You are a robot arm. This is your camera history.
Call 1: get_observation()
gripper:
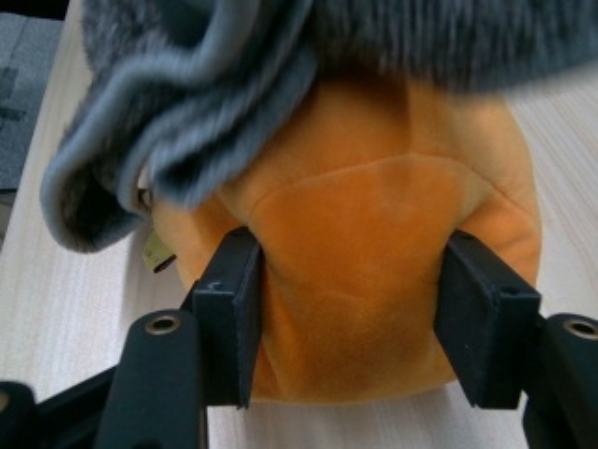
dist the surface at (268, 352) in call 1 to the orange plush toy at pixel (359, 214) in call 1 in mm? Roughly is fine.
39 mm
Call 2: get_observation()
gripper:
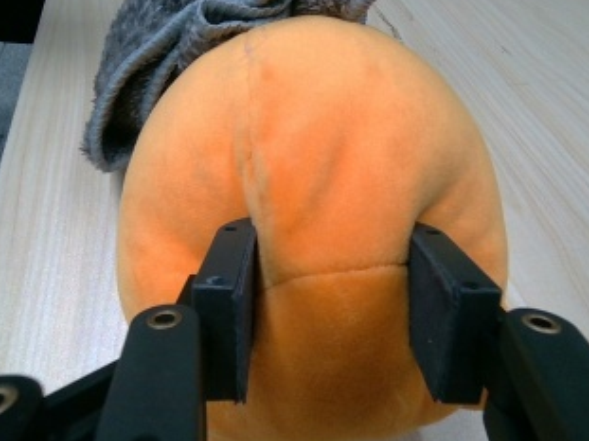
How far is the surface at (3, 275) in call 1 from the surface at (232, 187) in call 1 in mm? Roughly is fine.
140 mm
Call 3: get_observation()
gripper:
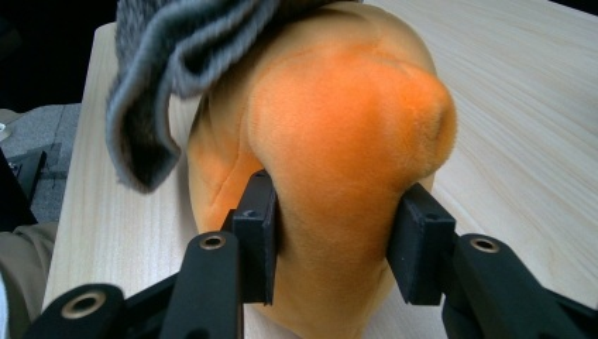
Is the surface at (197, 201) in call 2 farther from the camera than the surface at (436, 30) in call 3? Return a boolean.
false
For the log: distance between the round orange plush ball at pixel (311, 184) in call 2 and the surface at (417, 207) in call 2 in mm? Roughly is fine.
25 mm
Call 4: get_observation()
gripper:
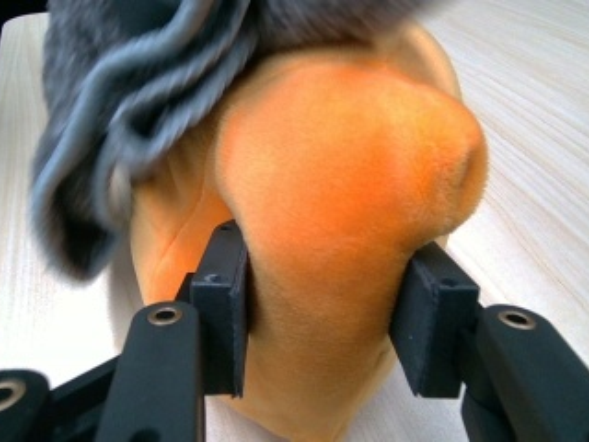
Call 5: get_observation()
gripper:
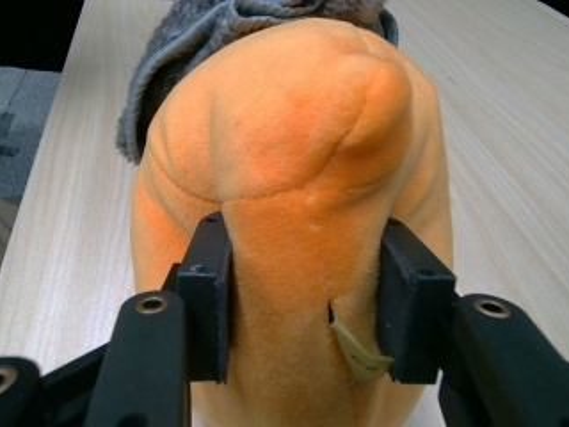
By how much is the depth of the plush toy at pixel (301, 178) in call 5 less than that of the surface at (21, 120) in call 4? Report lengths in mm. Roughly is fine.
185 mm
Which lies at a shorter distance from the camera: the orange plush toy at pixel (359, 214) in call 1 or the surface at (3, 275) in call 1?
the orange plush toy at pixel (359, 214) in call 1
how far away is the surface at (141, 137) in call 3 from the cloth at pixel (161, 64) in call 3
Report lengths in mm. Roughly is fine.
33 mm
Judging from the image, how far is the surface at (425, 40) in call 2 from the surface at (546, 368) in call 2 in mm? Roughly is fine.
320 mm
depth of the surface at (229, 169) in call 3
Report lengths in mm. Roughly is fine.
97 mm
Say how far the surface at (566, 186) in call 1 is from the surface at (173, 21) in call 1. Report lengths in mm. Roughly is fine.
234 mm
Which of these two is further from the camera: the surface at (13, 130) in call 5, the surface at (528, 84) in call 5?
the surface at (13, 130) in call 5
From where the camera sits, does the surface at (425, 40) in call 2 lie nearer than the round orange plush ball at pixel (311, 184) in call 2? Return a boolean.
false
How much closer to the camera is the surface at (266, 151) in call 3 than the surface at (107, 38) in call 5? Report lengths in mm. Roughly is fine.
276 mm
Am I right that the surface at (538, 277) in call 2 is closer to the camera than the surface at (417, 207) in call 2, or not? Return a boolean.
false
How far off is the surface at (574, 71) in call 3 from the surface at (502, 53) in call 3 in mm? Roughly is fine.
65 mm
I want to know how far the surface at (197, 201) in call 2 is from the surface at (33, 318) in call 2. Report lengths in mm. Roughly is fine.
114 mm
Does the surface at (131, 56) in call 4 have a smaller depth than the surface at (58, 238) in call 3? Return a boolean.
true
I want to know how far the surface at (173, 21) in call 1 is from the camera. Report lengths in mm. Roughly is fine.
76 mm
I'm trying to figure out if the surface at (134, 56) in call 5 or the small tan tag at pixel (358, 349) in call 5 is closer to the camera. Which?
the small tan tag at pixel (358, 349) in call 5
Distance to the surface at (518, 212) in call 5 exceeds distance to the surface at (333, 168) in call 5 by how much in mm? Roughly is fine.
174 mm
